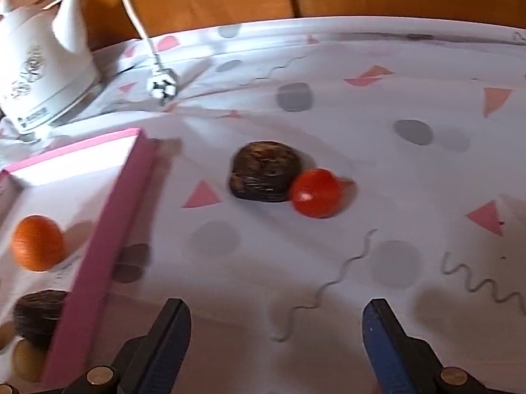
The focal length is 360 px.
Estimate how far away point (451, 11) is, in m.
0.317
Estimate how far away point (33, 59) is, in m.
0.331
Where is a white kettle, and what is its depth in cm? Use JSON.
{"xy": [38, 60], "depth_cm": 33.6}
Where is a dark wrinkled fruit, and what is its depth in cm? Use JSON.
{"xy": [265, 168], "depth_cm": 21.5}
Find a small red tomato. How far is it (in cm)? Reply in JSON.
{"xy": [314, 192], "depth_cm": 19.9}
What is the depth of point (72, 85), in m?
0.386
